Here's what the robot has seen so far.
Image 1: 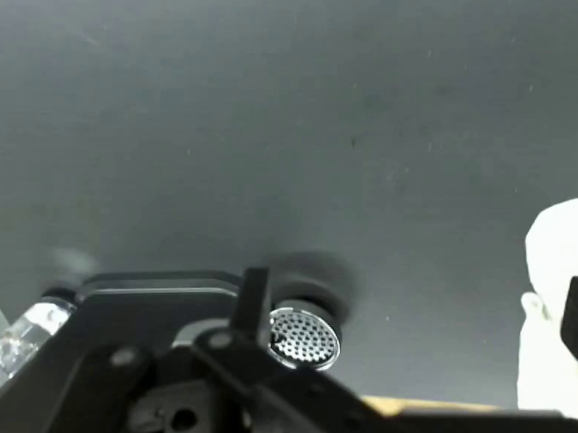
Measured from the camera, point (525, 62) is 40.3 cm away.
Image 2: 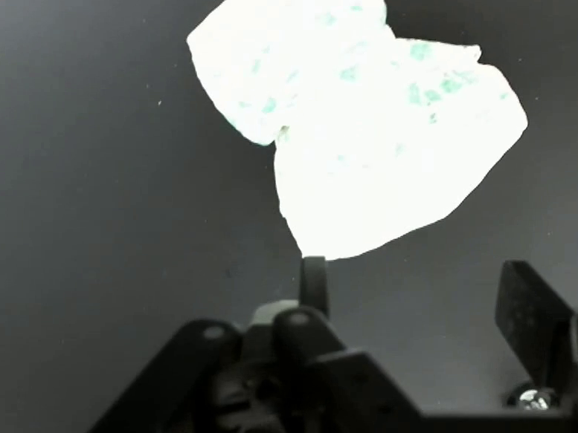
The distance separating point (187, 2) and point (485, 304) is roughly 34.2 cm.
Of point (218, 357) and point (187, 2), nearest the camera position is point (218, 357).
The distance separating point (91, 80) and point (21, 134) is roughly 6.6 cm.
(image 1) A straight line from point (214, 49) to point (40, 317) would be 41.3 cm long.
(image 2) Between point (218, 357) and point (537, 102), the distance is 34.5 cm.
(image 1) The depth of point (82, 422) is 9.0 cm.
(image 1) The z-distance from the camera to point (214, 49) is 46.9 cm.
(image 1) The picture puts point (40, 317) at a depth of 67.8 cm.
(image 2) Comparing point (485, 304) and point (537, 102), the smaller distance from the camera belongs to point (537, 102).
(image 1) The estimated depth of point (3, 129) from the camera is 58.5 cm.
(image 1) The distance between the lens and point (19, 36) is 51.8 cm.
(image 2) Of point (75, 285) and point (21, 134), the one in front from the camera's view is point (21, 134).
